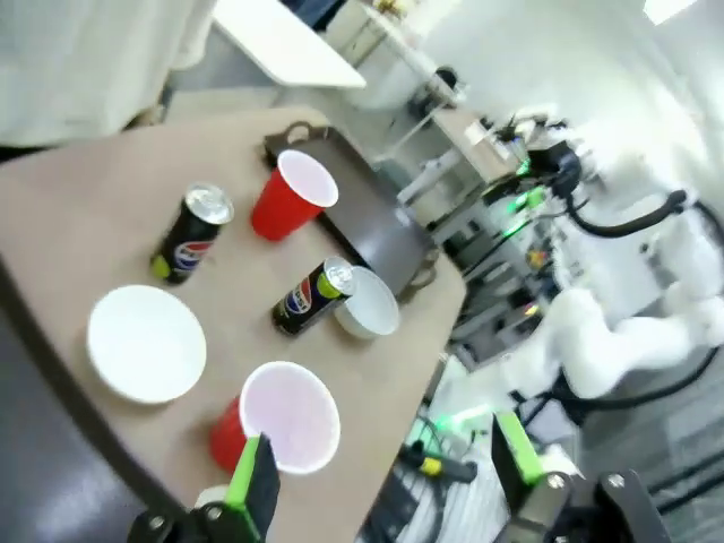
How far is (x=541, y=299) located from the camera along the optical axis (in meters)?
2.318

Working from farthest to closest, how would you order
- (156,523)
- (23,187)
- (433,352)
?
(433,352), (23,187), (156,523)

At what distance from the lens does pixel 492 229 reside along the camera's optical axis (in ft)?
7.322

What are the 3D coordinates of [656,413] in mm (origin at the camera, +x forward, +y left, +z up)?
(2766, -2556, -1175)

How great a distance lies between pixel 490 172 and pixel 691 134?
2941 millimetres

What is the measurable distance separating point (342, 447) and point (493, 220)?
2013mm

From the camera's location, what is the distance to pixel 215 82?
7.226 feet

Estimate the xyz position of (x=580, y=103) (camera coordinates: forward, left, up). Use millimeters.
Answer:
(3416, -2177, 1730)

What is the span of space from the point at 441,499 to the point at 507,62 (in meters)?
4.024

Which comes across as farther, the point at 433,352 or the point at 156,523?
the point at 433,352

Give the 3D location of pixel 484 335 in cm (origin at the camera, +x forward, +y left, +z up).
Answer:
(275.3, -85.7, -40.0)

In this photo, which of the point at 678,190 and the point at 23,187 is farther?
the point at 678,190

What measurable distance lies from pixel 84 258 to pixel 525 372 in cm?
78.9

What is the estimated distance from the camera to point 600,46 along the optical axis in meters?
3.045

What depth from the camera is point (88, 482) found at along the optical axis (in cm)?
25.3

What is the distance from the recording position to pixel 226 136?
0.640 meters

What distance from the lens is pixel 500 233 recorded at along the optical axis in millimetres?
2195

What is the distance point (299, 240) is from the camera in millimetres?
625

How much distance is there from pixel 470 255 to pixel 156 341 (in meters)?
2.357

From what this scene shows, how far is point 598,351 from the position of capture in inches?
25.79

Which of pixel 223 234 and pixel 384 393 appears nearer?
pixel 223 234

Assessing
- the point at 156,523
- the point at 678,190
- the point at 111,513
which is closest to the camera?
the point at 156,523

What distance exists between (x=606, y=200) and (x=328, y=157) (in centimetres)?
55.7
